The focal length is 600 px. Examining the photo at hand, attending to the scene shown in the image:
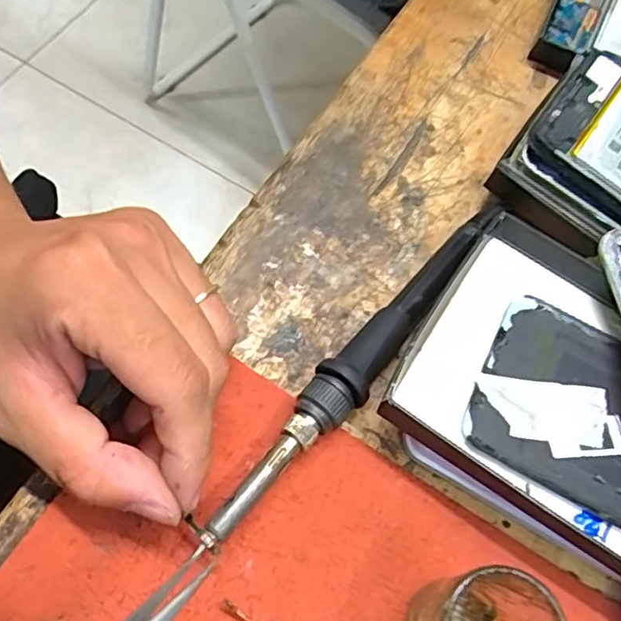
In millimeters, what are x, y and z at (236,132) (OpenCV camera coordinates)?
(-141, -336, 1147)

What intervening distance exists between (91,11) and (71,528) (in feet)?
4.013

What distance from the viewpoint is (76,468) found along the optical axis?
0.594 ft

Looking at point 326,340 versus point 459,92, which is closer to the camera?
point 326,340

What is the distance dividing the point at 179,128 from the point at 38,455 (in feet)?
3.370

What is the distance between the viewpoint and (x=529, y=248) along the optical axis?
25.6 centimetres

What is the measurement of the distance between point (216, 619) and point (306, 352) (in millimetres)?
104

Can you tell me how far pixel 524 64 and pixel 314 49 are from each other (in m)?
0.908

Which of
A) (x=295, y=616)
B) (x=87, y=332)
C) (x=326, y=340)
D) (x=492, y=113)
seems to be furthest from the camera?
(x=492, y=113)

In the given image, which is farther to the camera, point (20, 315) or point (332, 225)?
point (332, 225)

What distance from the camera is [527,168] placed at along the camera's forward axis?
26.8 cm

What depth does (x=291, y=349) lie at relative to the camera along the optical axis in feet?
0.819

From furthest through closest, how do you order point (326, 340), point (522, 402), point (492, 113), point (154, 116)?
point (154, 116) > point (492, 113) > point (326, 340) > point (522, 402)

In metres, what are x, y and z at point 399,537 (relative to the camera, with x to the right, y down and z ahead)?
(0.032, 0.083, 0.220)

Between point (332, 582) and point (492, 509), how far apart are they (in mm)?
69

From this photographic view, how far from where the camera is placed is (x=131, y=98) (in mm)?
1121

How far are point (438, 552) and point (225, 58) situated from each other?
1124 mm

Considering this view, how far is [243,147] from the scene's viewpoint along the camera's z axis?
1.137 metres

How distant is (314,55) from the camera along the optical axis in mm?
1155

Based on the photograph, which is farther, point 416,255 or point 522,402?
point 416,255

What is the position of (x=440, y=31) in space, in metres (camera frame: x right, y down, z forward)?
(0.070, -0.150, 0.331)

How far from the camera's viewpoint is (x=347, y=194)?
0.932 feet

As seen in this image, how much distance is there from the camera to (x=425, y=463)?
232mm
